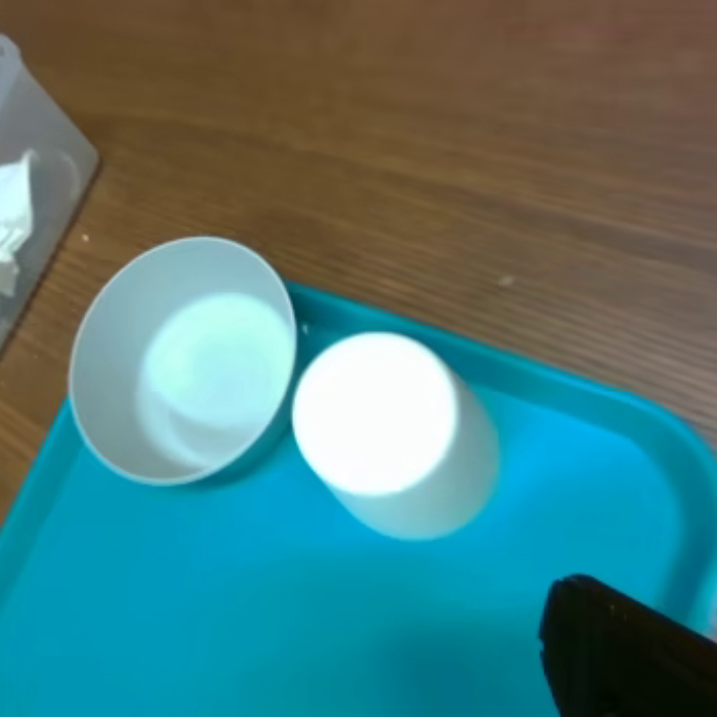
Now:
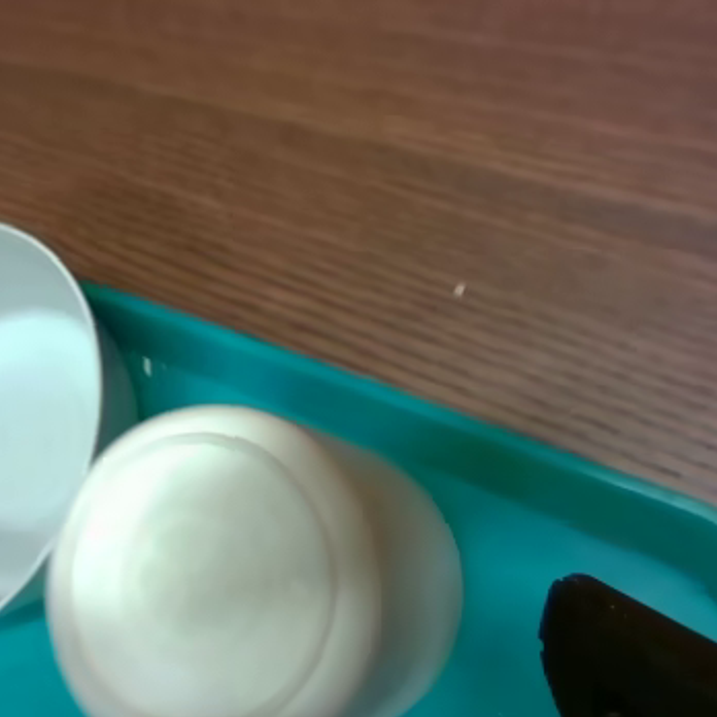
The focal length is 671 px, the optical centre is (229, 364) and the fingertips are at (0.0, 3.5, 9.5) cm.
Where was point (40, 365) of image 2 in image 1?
[237, 327]
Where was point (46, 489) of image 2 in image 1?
[244, 402]
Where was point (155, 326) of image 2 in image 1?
[313, 303]
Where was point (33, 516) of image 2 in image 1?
[236, 419]
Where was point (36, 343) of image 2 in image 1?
[233, 313]
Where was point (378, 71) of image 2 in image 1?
[457, 138]
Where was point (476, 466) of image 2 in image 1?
[514, 385]
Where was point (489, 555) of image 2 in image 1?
[520, 439]
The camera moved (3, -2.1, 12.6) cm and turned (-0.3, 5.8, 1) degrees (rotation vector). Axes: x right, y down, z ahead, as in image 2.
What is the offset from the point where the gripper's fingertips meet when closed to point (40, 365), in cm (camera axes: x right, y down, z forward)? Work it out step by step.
Same point in image 1: (237, 327)
Lens distortion: small
Corrected for the turn = (237, 327) rotated by (0.3, -5.8, -1) degrees = (168, 324)
Shift in x = 168 − 40 = 128 px
Pixels from centre = 168 − 229 = -61 px
Depth = (focal length × move right − pixels from centre × move ahead) / shift = (671 × 3 − (-61) × 12.6) / 128 = (2013 − (-768.6)) / 128 = 2781.6 / 128 = 21.7 cm
Right of the camera = (x − centre x) × depth / focal length = (40 − 229) × 21.7 / 671 = -6.1 cm
Down from the camera = (y − centre y) × depth / focal length = (365 − 364) × 21.7 / 671 = 0.0 cm
From the fingertips = (right, down, depth) − fingertips = (-6.1, 0.0, 21.7) − (0.0, 3.5, 9.5) = (-6.1, -3.5, 12.2) cm
If I closed now, would that point be between the fingertips? no
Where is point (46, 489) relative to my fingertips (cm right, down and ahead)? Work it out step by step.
Same point in image 1: (244, 402)
Lens distortion: small
Corrected for the turn = (244, 402) rotated by (0.3, -5.8, -1) degrees = (177, 399)
Shift in x = 177 − 46 = 131 px
Pixels from centre = 177 − 229 = -52 px
Depth = (focal length × move right − pixels from centre × move ahead) / shift = (671 × 3 − (-52) × 12.6) / 131 = (2013 − (-655.2)) / 131 = 2668.2 / 131 = 20.4 cm
Right of the camera = (x − centre x) × depth / focal length = (46 − 229) × 20.4 / 671 = -5.6 cm
Down from the camera = (y − centre y) × depth / focal length = (489 − 364) × 20.4 / 671 = 3.8 cm
From the fingertips = (right, down, depth) − fingertips = (-5.6, 3.8, 20.4) − (0.0, 3.5, 9.5) = (-5.6, 0.3, 10.9) cm
If I closed now, would that point be between the fingertips? no
